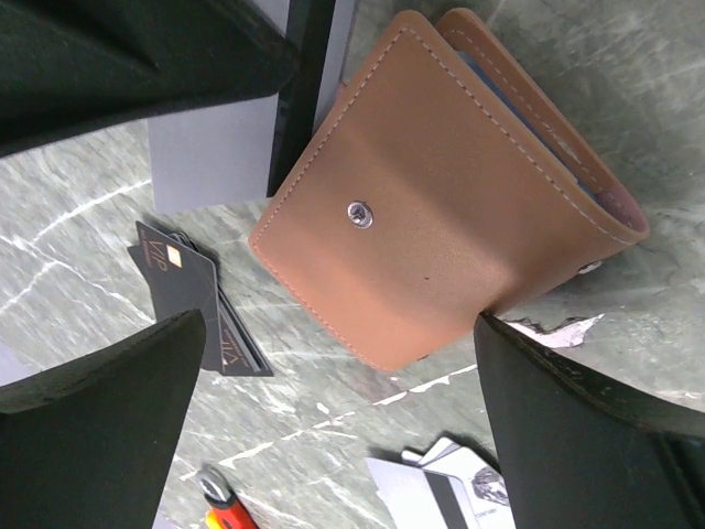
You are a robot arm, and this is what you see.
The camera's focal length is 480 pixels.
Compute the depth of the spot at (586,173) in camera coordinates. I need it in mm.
117 mm
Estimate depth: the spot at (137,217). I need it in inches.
10.0 in
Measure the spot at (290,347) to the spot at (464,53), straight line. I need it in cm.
16.3 cm
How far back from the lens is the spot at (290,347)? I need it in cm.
23.7 cm
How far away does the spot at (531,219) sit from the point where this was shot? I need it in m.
0.117 m
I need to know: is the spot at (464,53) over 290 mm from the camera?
No
